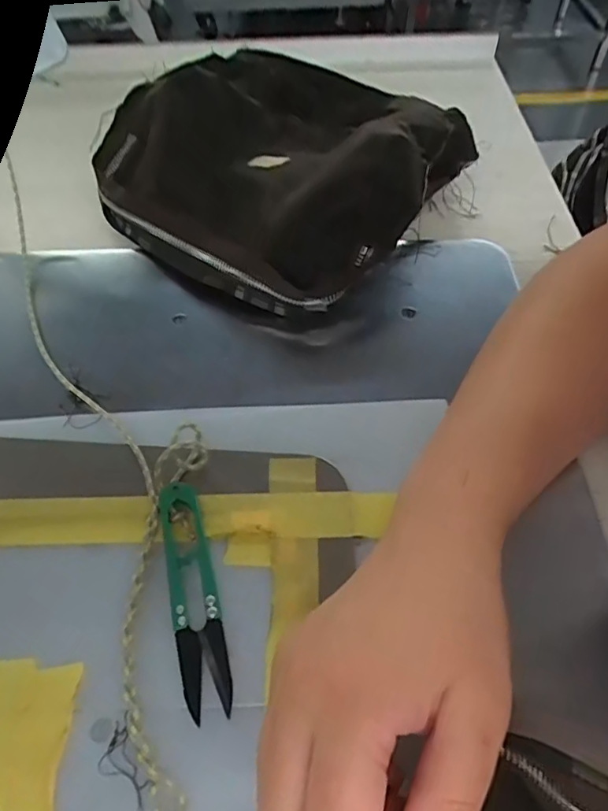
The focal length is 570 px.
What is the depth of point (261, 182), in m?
0.38
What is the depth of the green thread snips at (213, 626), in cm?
26.1
